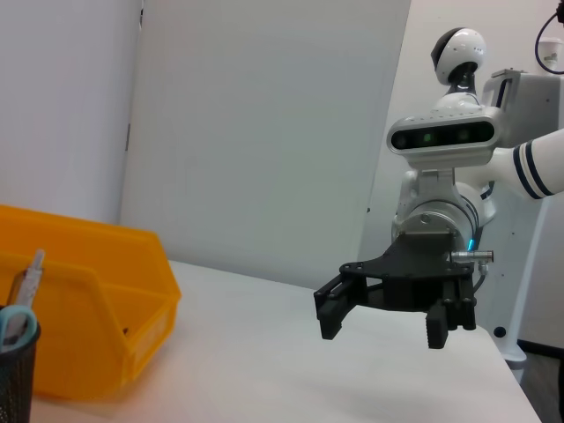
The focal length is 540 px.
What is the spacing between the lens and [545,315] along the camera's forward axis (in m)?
2.74

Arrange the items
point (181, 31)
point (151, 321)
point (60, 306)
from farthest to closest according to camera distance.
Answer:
point (181, 31) → point (151, 321) → point (60, 306)

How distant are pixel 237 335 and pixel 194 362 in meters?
0.09

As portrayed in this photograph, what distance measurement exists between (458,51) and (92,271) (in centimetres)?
187.7

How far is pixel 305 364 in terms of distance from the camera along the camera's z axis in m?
0.58

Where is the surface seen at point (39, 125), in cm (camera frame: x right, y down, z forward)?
(-27.4, -10.3, 62.7)

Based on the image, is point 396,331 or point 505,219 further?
point 505,219

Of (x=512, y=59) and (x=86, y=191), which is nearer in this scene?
(x=86, y=191)

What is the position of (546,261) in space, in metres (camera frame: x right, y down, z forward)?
(1.330, 0.233, 2.664)

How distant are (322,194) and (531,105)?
133.4 centimetres

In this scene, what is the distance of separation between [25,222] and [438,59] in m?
1.82

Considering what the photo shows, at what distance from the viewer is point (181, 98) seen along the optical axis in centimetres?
83.8

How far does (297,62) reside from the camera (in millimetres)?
795

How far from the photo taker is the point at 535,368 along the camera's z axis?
2.64m

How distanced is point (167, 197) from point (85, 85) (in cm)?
23.0

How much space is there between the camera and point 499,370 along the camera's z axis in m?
0.65

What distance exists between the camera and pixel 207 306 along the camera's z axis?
2.274ft

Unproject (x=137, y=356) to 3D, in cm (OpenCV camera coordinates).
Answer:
(-11.2, 11.6, 43.8)

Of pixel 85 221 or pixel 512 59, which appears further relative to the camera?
pixel 512 59

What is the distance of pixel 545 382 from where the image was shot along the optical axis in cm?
250.8

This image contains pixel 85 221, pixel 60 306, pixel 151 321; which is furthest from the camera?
pixel 85 221

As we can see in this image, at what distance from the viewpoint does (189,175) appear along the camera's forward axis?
33.81 inches

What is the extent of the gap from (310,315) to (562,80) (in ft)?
5.05
